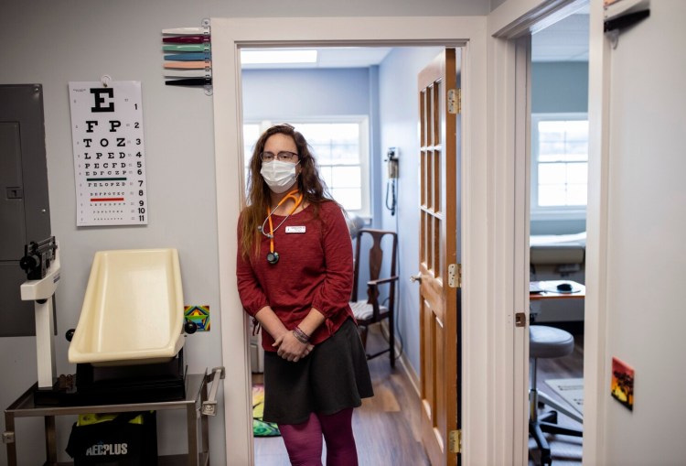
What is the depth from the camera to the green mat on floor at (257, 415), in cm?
352.9
